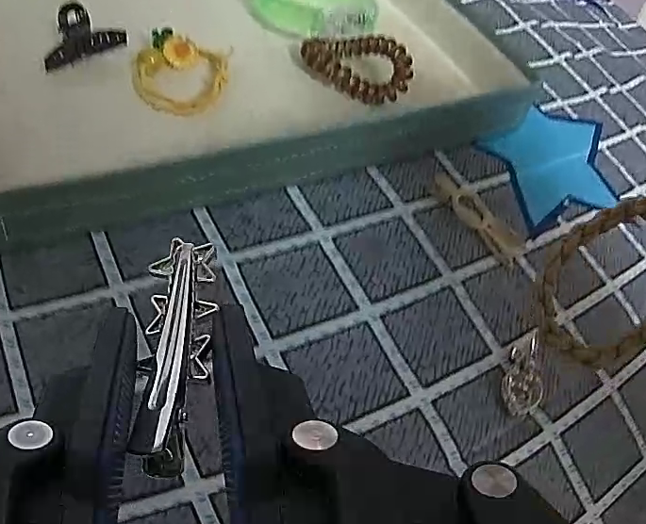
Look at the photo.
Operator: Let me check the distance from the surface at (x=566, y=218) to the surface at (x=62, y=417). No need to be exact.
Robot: About 27 cm
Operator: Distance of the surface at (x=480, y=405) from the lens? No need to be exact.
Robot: About 21 cm
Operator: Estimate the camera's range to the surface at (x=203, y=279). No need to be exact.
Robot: About 14 cm
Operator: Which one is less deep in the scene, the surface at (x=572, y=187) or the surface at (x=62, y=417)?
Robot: The surface at (x=62, y=417)
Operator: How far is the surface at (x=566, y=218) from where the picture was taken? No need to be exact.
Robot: About 29 cm
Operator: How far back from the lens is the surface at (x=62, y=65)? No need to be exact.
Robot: About 25 cm
